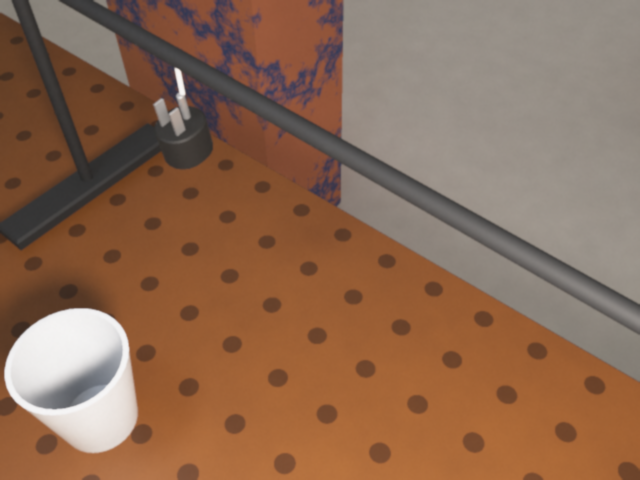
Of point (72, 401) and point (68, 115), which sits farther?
point (68, 115)

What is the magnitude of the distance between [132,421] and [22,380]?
0.076 meters

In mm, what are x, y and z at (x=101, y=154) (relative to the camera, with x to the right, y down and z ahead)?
(-190, -74, 617)

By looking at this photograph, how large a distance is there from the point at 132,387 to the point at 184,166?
0.141 meters

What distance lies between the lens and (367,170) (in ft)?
1.057

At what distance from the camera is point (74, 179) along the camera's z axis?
59.8cm

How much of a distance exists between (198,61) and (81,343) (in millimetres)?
200

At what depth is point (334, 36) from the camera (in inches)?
56.45

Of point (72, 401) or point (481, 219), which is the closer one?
point (481, 219)

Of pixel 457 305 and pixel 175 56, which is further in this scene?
pixel 457 305

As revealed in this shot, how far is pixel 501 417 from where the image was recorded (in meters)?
0.469

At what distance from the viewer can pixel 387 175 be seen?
1.042 ft

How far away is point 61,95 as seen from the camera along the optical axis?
53.0 centimetres

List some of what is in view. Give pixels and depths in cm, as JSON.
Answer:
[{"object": "charger", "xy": [182, 134], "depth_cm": 40.7}]

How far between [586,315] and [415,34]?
113.8 cm

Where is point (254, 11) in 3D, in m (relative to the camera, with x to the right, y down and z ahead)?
(-0.110, -0.385, 1.196)

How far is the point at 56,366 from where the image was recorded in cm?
45.3

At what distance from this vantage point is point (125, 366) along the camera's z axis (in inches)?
16.17
